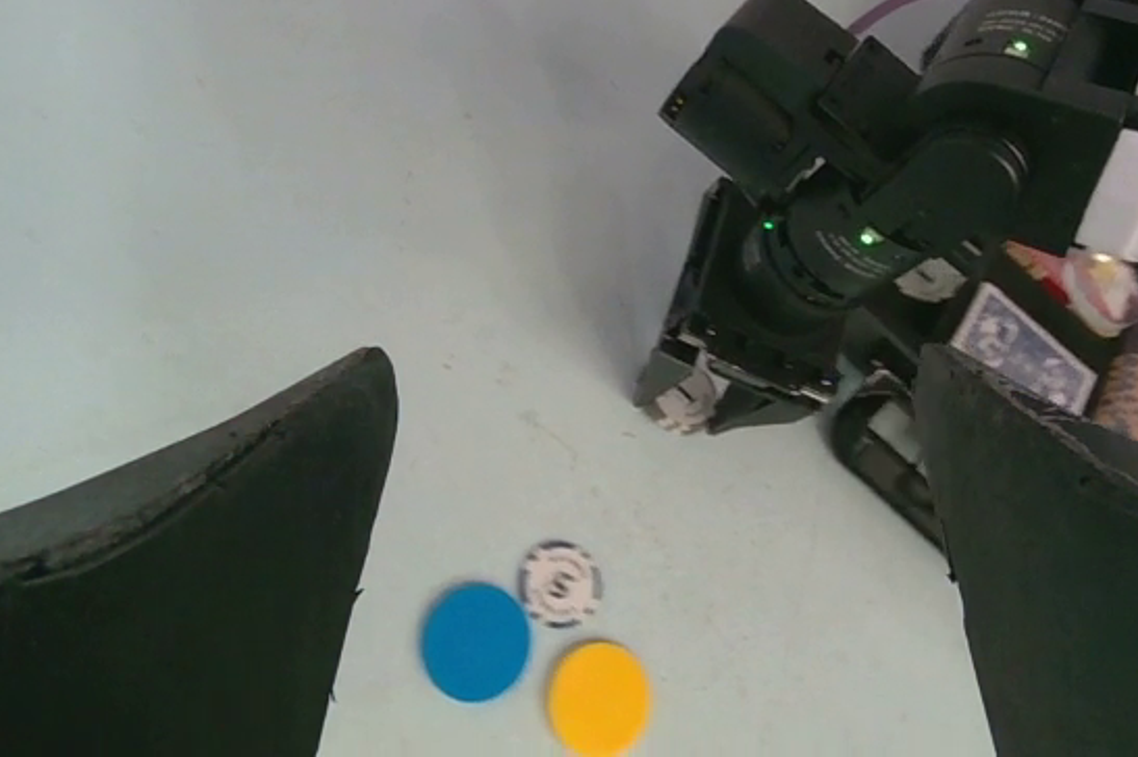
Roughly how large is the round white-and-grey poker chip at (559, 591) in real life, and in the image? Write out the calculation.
Physical span: about 3.9 cm
Endpoints: (559, 541), (559, 627)
Apparent span = 627 - 541 = 86 px
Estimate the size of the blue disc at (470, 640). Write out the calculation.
Physical span: about 5.0 cm
Endpoints: (426, 618), (523, 666)
Apparent span = sqrt((523 - 426)^2 + (666 - 618)^2) = 108 px
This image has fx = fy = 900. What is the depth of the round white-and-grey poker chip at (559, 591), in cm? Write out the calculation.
Distance from the camera = focal length * physical span / apparent span = 900 * 3.9 / 86 = 40.8 cm
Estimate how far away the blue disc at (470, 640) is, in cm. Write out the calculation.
Distance from the camera = focal length * physical span / apparent span = 900 * 5.0 / 108 = 41.7 cm
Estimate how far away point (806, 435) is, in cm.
52.9
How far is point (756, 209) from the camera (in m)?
0.427
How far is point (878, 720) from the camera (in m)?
0.468
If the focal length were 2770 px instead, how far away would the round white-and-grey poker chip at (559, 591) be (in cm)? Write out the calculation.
Distance from the camera = focal length * physical span / apparent span = 2770 * 3.9 / 86 = 125.6 cm
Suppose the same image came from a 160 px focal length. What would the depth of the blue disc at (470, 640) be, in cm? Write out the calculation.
Distance from the camera = focal length * physical span / apparent span = 160 * 5.0 / 108 = 7.4 cm
